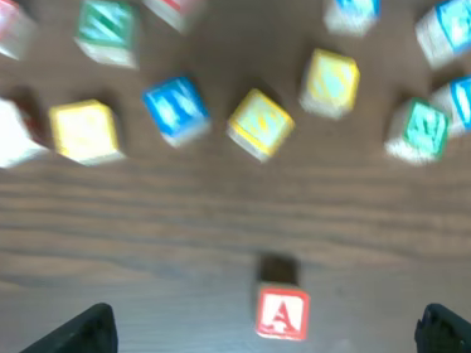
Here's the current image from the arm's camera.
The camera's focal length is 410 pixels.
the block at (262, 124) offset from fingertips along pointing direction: 7.1 inches
